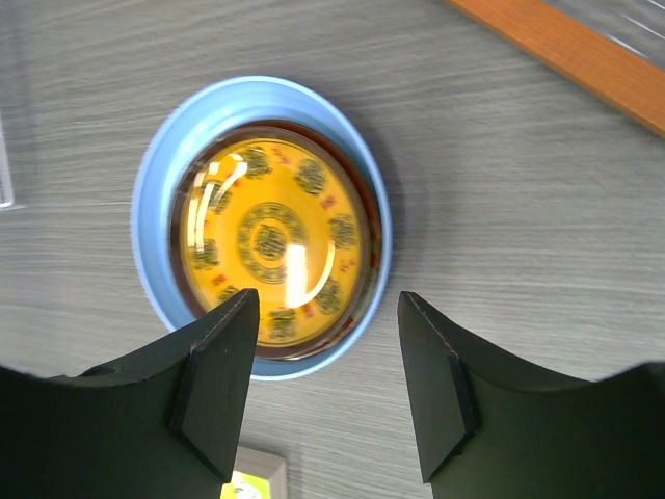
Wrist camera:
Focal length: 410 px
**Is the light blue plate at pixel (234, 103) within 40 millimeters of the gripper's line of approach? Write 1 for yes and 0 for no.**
0

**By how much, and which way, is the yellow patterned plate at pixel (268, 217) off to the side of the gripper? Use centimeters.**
The side offset from the fingertips to the yellow patterned plate at pixel (268, 217) works out to 4.1 centimeters to the left.

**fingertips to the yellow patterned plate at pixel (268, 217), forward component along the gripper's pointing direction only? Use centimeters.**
The axial distance from the jaws to the yellow patterned plate at pixel (268, 217) is 10.7 centimeters.

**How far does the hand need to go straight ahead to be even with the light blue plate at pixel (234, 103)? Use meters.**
In the gripper's forward direction, the gap from the tips to the light blue plate at pixel (234, 103) measures 0.165 meters.

